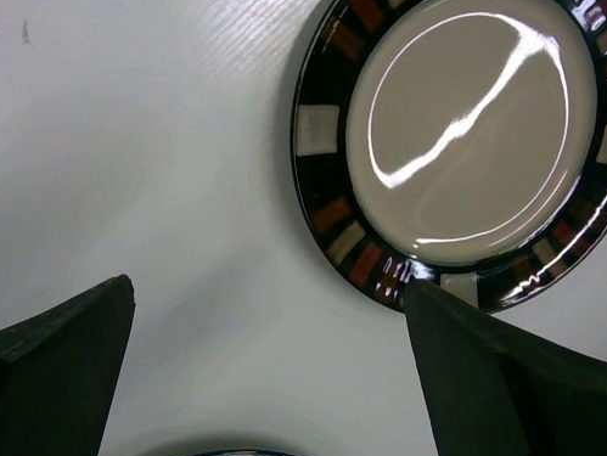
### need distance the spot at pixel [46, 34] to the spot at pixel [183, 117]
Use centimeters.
Close to 7.3 centimeters.

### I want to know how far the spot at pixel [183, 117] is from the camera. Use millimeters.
The spot at pixel [183, 117] sits about 246 millimeters away.

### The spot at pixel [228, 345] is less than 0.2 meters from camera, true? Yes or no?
no

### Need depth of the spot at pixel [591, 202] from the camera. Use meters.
Around 0.301 meters.

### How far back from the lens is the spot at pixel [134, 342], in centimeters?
Estimated at 27.5 centimeters.

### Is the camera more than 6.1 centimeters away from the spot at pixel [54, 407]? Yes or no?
yes

